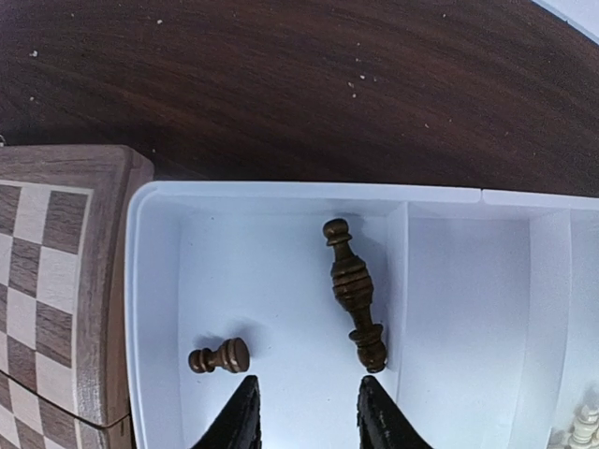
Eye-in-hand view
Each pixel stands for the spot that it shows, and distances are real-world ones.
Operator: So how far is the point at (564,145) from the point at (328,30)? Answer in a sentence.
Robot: The straight-line distance between the point at (564,145) and the point at (328,30) is 16.2 cm.
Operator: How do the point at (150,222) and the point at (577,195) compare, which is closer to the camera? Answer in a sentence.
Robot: Comparing the point at (150,222) and the point at (577,195), the smaller distance from the camera belongs to the point at (150,222).
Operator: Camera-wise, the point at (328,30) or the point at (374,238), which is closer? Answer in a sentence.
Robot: Between the point at (328,30) and the point at (374,238), the one more in the foreground is the point at (374,238).
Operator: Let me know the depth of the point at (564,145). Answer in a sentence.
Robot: From where the picture was taken, the point at (564,145) is about 14.7 cm away.
